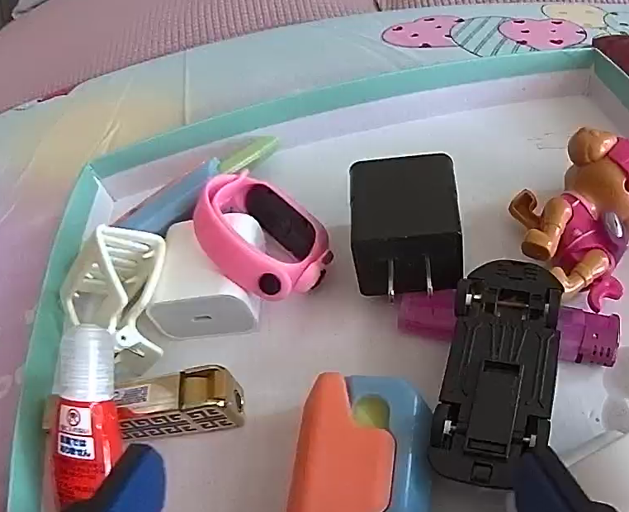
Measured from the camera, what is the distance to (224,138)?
0.846 ft

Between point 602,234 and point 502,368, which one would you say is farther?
point 602,234

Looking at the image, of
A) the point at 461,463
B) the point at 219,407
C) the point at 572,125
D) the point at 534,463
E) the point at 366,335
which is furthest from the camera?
the point at 572,125

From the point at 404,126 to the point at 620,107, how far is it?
0.116 meters

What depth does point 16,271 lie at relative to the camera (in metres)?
0.263

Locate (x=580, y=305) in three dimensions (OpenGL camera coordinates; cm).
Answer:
(9.7, -1.6, -16.6)

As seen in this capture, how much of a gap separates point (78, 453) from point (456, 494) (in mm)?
121

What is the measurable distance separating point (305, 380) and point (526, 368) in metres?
0.077

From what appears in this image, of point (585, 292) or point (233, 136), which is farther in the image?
point (233, 136)

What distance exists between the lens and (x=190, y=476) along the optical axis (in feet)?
0.532

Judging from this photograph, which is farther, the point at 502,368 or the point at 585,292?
the point at 585,292

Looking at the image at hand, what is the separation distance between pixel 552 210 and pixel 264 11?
0.383m

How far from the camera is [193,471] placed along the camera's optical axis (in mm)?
163

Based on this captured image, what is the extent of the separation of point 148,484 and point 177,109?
0.275 meters

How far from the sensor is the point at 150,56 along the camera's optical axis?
444 millimetres

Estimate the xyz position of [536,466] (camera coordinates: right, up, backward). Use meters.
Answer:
(0.046, -0.043, -0.091)

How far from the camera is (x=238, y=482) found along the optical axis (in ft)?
0.517

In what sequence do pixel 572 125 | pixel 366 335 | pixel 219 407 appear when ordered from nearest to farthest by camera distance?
pixel 219 407 < pixel 366 335 < pixel 572 125

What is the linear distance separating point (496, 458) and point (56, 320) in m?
0.183

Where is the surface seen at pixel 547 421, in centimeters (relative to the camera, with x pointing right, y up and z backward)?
(6.5, -4.5, -12.6)

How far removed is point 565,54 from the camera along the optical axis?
0.233 m

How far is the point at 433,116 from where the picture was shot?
25.7cm

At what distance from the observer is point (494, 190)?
21.5cm
